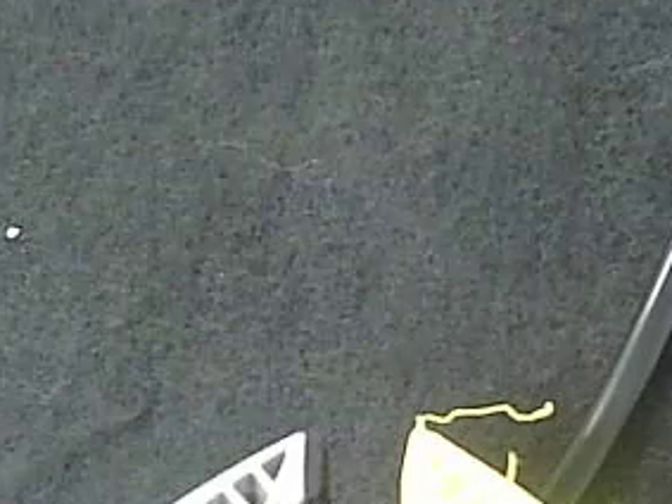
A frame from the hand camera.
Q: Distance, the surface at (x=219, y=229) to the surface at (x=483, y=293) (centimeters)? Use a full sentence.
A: distance from the surface at (x=219, y=229) to the surface at (x=483, y=293) is roughly 4.1 centimetres
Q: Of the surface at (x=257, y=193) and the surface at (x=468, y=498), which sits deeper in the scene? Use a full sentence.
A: Comparing the surface at (x=257, y=193) with the surface at (x=468, y=498), the object at greater depth is the surface at (x=257, y=193).
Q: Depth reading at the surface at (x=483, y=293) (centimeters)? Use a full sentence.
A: The estimated depth of the surface at (x=483, y=293) from the camera is 15.0 centimetres.
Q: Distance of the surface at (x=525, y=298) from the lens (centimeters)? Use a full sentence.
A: The depth of the surface at (x=525, y=298) is 14.8 centimetres.
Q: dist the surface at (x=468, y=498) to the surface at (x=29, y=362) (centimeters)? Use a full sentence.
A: The straight-line distance between the surface at (x=468, y=498) and the surface at (x=29, y=362) is 8.2 centimetres.
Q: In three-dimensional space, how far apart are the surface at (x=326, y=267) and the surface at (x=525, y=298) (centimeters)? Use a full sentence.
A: In the real scene, the surface at (x=326, y=267) and the surface at (x=525, y=298) are separated by 2.9 centimetres, point to point.
